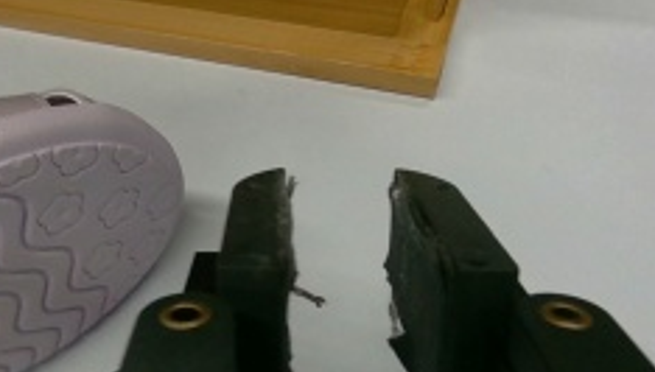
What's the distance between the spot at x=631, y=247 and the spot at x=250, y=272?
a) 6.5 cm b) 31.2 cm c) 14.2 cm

c) 14.2 cm

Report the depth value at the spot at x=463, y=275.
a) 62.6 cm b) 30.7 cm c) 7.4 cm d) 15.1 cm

c) 7.4 cm

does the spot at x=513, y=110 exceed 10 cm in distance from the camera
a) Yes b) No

a) Yes

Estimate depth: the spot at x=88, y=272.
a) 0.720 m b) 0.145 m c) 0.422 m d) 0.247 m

b) 0.145 m

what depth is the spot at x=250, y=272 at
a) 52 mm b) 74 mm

b) 74 mm

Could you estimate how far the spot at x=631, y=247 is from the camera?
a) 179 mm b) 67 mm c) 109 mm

a) 179 mm

